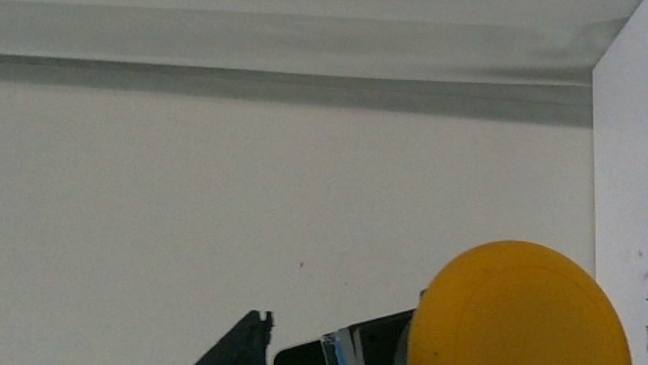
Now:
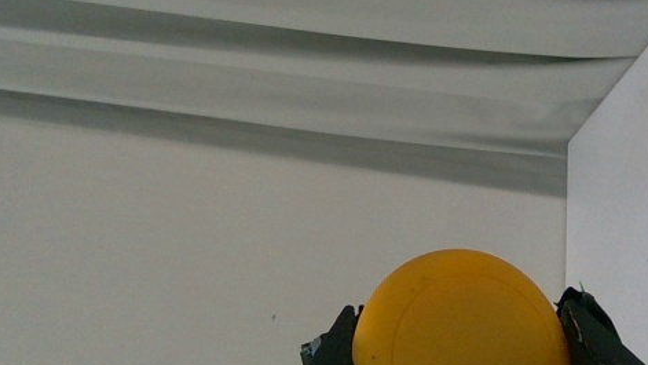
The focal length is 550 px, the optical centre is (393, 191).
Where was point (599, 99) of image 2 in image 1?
[624, 19]
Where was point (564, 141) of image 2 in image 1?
[589, 67]
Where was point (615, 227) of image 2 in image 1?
[646, 152]
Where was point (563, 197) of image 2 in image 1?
[589, 127]
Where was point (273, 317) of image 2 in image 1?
[300, 265]
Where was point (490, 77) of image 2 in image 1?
[507, 3]
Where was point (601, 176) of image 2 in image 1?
[629, 101]
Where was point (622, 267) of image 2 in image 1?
out of view
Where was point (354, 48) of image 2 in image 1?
out of view
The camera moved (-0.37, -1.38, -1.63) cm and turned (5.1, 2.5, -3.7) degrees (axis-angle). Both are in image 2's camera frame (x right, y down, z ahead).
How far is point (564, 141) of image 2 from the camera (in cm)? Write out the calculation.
Match in image 1: (589, 67)
Lens distortion: small
Without the rotation = (589, 67) rotated by (-5.1, -2.5, 3.7) degrees = (565, 131)
Parallax in y = 131 - 141 = -10 px
Pixels from centre = 131 - 191 = -60 px
Depth = (focal length · move down - pixels from centre · move ahead) / parallax = (550 · (-1.38) - (-60) · (-1.63)) / (-10) = (-759 - 97.8) / (-10) = -856.8 / (-10) = 85.7 cm
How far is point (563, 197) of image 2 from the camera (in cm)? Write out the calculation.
Match in image 1: (589, 127)
Lens distortion: small
Without the rotation = (589, 127) rotated by (-5.1, -2.5, 3.7) degrees = (563, 189)
Parallax in y = 189 - 197 = -8 px, too small to triangulate
Estimated depth ≈ 87.1 cm
